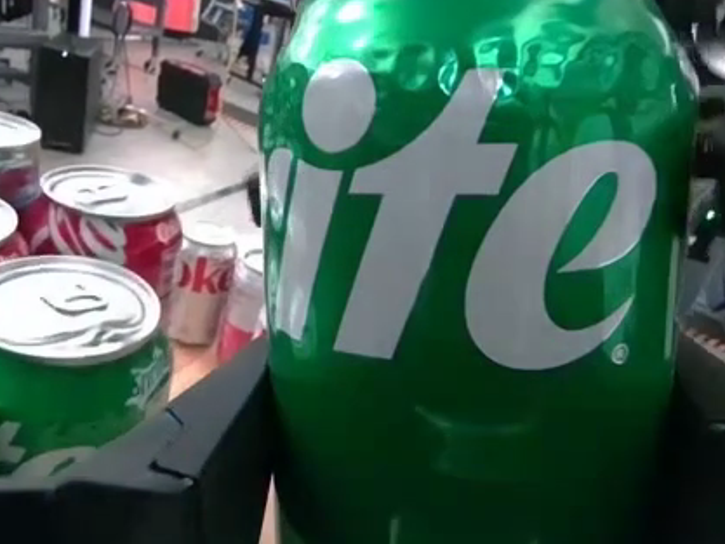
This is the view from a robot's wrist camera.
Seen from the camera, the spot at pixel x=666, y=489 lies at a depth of 3.0 inches.
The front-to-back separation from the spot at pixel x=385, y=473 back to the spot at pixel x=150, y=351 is 3.5 inches.
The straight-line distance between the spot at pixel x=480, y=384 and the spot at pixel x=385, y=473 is 0.7 inches.
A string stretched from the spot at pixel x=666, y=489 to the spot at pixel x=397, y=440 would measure 1.5 inches.
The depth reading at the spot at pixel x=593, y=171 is 2.6 inches.
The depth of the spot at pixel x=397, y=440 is 2.9 inches.
